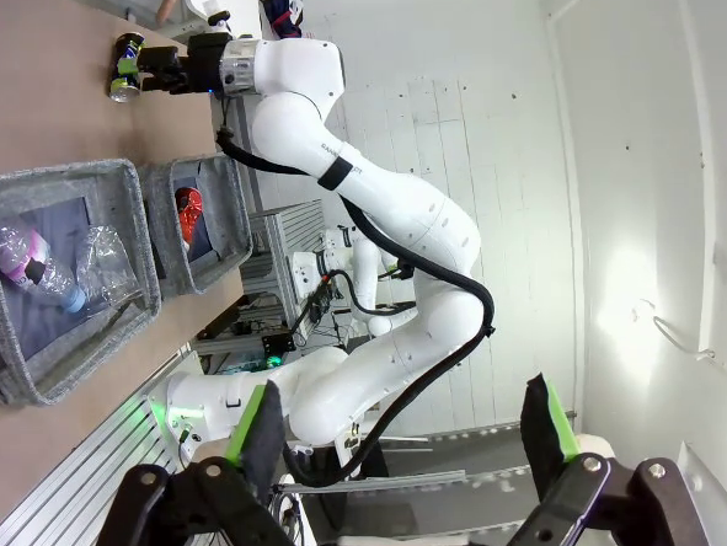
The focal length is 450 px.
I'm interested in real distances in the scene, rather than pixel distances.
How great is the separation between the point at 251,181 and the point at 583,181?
2.742 meters

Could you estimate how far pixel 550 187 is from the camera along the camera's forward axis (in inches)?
135.39

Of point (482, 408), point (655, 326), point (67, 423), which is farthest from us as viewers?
point (482, 408)

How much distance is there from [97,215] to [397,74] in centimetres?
329.9

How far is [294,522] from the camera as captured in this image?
1.153 meters

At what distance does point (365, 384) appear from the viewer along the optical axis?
0.768 m

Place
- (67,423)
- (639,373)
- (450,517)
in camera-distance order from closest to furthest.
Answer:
(67,423)
(639,373)
(450,517)

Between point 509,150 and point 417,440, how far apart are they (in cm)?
283.8

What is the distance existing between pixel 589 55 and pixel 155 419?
3.290 metres

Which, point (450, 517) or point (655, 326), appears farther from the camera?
point (450, 517)

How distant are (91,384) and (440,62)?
3.531 m

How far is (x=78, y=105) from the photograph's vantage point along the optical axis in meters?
0.514

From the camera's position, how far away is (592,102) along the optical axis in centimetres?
278.8

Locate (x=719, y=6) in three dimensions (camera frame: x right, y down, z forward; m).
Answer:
(1.540, -1.174, 1.219)

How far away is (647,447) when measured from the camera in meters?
2.446

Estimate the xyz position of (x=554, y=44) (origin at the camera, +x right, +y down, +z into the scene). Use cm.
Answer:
(158.5, -192.1, 316.9)

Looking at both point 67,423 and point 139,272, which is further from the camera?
point 139,272

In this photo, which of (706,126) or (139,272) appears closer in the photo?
(139,272)

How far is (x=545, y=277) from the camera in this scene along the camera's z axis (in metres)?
3.612

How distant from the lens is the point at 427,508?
3.396 metres

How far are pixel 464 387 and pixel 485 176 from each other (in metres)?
1.918

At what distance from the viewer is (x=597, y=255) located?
3.155 metres

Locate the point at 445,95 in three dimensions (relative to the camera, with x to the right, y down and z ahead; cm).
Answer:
(66.0, -144.2, 338.6)
